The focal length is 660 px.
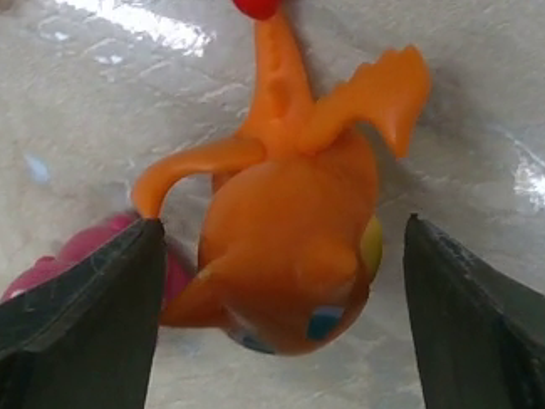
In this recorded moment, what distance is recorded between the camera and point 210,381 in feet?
0.693

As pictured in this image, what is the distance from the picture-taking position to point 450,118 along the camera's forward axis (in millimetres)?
162

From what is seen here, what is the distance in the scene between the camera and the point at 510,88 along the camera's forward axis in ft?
0.513

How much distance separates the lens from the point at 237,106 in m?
0.174

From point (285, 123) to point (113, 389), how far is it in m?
0.066

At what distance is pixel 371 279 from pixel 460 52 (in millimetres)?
62

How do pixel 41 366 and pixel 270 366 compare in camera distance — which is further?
pixel 270 366

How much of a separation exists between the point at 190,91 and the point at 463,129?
72 mm

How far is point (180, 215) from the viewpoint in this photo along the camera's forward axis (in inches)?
7.49

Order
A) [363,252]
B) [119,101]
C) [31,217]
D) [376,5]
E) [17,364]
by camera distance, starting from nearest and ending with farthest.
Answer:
1. [17,364]
2. [363,252]
3. [376,5]
4. [119,101]
5. [31,217]

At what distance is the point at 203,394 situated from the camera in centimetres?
21.4

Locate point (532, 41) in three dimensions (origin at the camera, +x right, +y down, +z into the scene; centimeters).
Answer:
(6.1, -3.8, 15.1)

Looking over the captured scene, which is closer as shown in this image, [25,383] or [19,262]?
[25,383]

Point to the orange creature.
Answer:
[292,228]

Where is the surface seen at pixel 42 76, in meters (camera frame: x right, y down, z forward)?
(-0.064, -0.036, 0.183)

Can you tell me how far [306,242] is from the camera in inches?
4.76

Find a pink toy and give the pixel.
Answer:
(76,253)

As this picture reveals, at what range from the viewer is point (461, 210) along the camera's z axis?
17.1 centimetres
